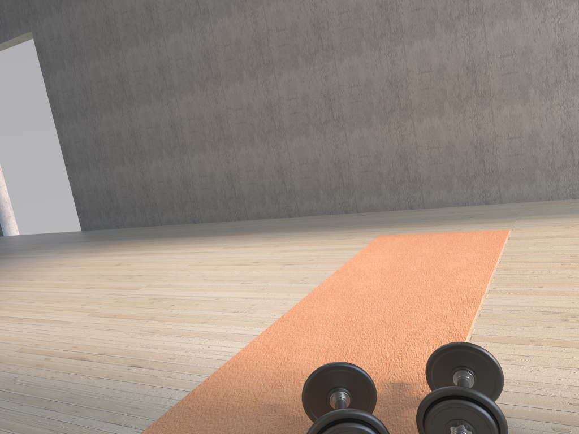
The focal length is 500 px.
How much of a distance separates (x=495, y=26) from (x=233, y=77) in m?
1.95

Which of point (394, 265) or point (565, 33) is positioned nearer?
point (394, 265)

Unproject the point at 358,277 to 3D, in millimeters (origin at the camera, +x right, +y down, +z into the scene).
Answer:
(316, 275, 2288)

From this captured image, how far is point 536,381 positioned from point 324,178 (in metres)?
2.68

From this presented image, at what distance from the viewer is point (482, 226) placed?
279 centimetres

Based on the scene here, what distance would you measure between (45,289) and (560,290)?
9.16ft

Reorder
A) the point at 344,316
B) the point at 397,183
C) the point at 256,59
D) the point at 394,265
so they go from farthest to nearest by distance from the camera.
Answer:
the point at 256,59 → the point at 397,183 → the point at 394,265 → the point at 344,316

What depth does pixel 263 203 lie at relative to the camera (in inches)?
163

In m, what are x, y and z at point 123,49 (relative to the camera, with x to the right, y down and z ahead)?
(-1.48, -1.49, 4.46)

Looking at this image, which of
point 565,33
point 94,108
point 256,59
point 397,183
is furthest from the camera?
point 94,108

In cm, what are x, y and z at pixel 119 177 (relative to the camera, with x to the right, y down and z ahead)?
(-166, -39, 487)

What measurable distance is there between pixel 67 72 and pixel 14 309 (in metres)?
2.92

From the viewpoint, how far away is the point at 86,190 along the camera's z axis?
5.14m

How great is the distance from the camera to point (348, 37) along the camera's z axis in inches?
137

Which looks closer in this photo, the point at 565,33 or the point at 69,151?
the point at 565,33

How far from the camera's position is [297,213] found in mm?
4003

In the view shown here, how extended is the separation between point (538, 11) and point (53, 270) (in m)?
3.57

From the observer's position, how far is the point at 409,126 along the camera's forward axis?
341 cm

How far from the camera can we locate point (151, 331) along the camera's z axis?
6.76ft

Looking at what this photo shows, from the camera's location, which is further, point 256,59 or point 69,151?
point 69,151

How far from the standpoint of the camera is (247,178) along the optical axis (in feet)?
13.6

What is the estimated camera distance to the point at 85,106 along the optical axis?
4860mm

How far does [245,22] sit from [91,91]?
1844 mm
